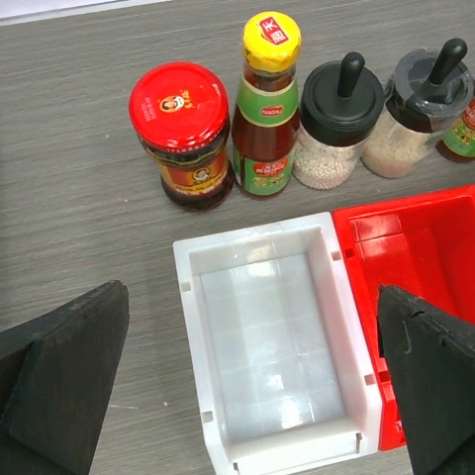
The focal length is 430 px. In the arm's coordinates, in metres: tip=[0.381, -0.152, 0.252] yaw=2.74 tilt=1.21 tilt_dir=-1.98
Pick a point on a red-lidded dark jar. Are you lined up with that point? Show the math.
Red-lidded dark jar: pixel (179, 109)
Going straight down, the gripper lands at: (247, 350)
Offset right in the image ≈ -0.048 m
Offset up in the image ≈ 0.141 m
Image right, in the arm's axes = (cos(yaw), sin(yaw)) = (cos(2.74), sin(2.74)) = (-0.920, 0.391)
Image up, in the arm's axes = (-sin(yaw), cos(yaw)) = (-0.391, -0.920)
Move = offset right × image right + offset up × image up = -0.048 × (-0.920, 0.391) + 0.141 × (-0.391, -0.920) = (-0.011, -0.148) m
Target = tip + move = (0.381, -0.152) + (-0.011, -0.148) = (0.370, -0.300) m
Distance to move = √((-0.011)² + (-0.148)²) = 0.148 m
Lined up (within 0.02 m)? 0.148 ≥ 0.02, so no
